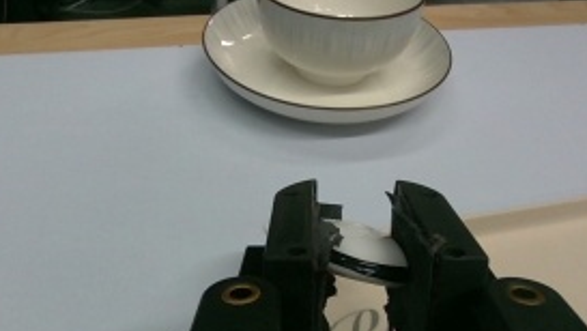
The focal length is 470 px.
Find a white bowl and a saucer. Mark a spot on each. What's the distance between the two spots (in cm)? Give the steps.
White bowl: pixel (338, 1), depth: about 35.9 cm
Saucer: pixel (259, 76), depth: about 34.1 cm
Gap across the image: about 8.7 cm
Depth gap = 35.9 - 34.1 = 1.8 cm
Total distance = sqrt(gap across the image^2 + depth gap^2) = sqrt(8.7^2 + 1.8^2) = 8.9 cm
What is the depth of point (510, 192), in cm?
29.1
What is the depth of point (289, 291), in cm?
7.8
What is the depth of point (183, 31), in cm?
43.9
